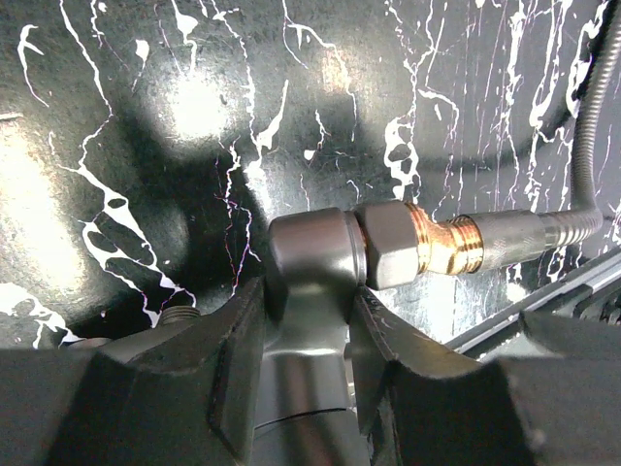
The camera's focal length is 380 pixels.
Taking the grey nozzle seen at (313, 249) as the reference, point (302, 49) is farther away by 6 centimeters.
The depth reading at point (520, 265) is 34 centimeters.
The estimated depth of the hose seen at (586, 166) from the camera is 29 centimeters.
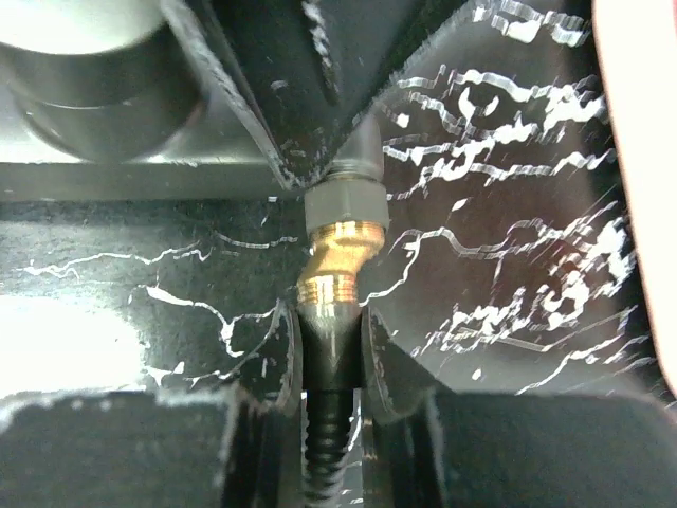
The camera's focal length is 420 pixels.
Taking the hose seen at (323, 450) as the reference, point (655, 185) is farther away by 17 centimeters.
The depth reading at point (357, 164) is 13 centimeters.
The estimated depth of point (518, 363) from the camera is 26 centimeters.
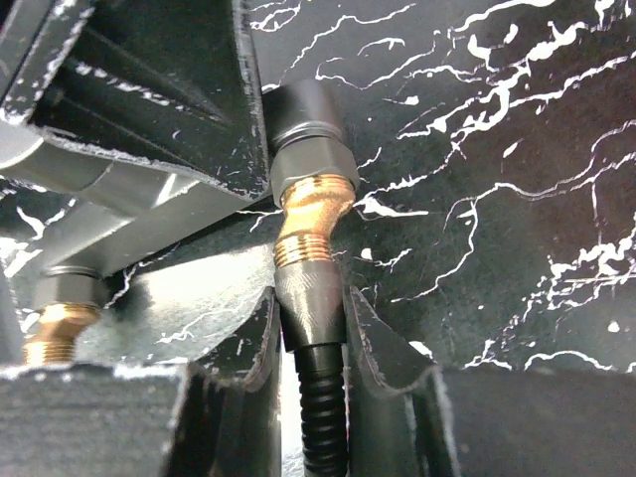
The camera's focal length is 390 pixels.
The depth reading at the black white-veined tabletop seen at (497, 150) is 21 centimeters.
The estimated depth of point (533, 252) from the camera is 20 centimeters.
